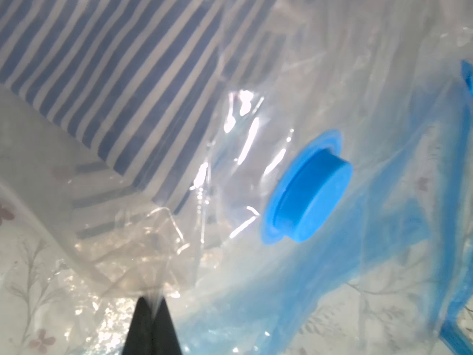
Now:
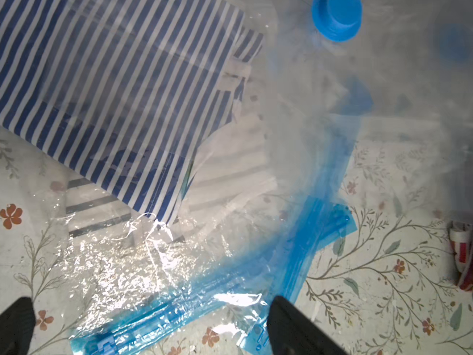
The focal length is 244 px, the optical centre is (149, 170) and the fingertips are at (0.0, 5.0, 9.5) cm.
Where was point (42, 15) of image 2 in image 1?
out of view
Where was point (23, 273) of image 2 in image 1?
[17, 283]
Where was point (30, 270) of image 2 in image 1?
[26, 279]
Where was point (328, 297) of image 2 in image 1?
[388, 316]
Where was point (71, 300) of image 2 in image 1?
[78, 317]
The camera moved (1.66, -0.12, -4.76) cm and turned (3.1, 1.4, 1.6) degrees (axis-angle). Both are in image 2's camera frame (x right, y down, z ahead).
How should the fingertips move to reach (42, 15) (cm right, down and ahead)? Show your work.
In image 1: out of view, so can't triangulate
Estimated depth ≈ 20.4 cm
Right of the camera ≈ -9.0 cm
Down from the camera ≈ -12.2 cm
Offset = (right, down, depth) - fingertips = (-9.0, -12.2, 20.4) - (0.0, 5.0, 9.5) = (-9.0, -17.2, 10.9) cm
Is that point where the fingertips would close? no
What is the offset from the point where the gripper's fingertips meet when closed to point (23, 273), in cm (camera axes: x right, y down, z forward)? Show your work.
In image 1: (17, 283)
Lens distortion: small
With the camera's turn undone = (17, 283) rotated by (-3.1, -1.4, -1.6) degrees = (9, 305)
Disparity in y = 305 - 273 = 32 px
Pixels from centre = 305 - 170 = 135 px
Depth = (focal length × move down - pixels from centre × move ahead) / disparity = (244 × (-0.12) - 135 × (-4.76)) / 32 = (-29.28 - (-642.6)) / 32 = 613.32 / 32 = 19.2 cm
Right of the camera ≈ -9.9 cm
Down from the camera ≈ 7.6 cm
Offset = (right, down, depth) - fingertips = (-9.9, 7.6, 19.2) - (0.0, 5.0, 9.5) = (-9.9, 2.6, 9.7) cm
Is that point where the fingertips would close? no
